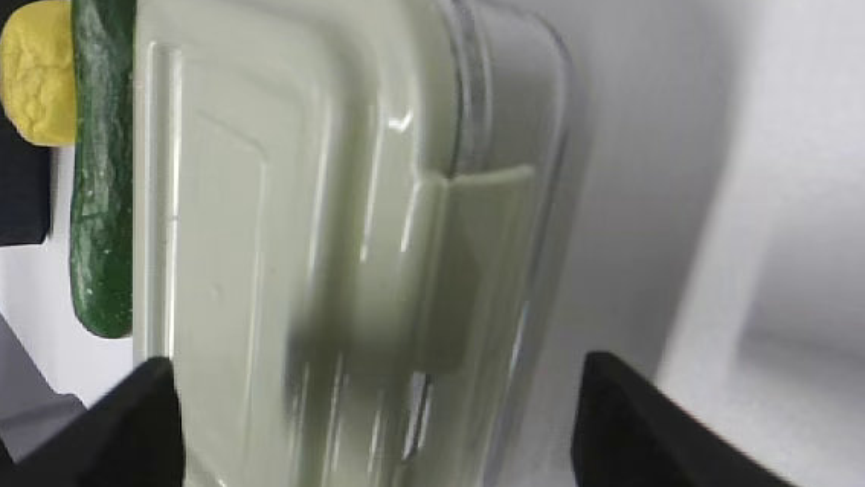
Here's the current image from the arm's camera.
the yellow lemon z distance from camera:
30.9cm
lateral correction for the yellow lemon:
Left
in-hand camera vertical offset from the gripper's centerline to the yellow lemon:
Up by 0.9cm
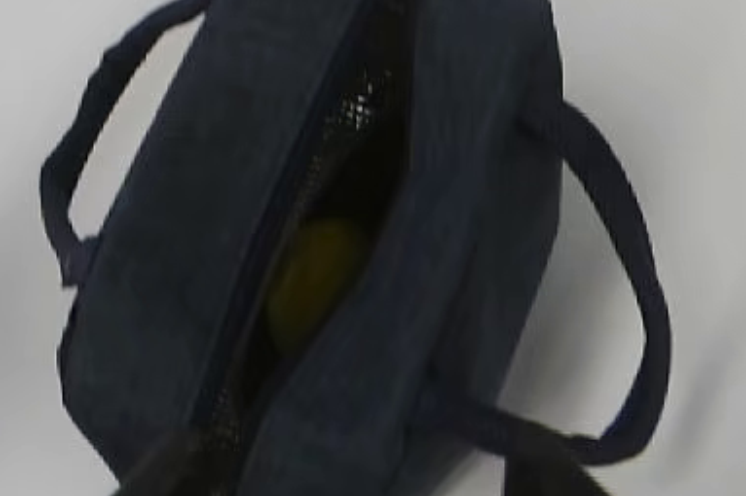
the bag at 415,82 z distance from camera:
31.5cm
lateral correction for the bag at 415,82:
Right
in-hand camera vertical offset from the gripper's centerline to the bag at 415,82:
Up by 0.6cm
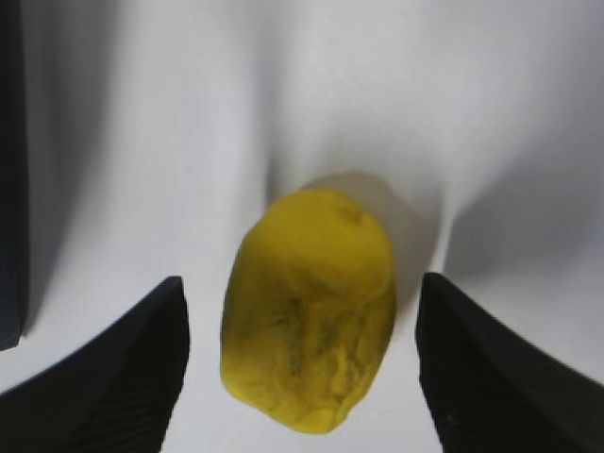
the yellow lemon z distance from camera:
9.5cm
in-hand camera vertical offset from the gripper's centerline to the yellow lemon:
Up by 1.8cm
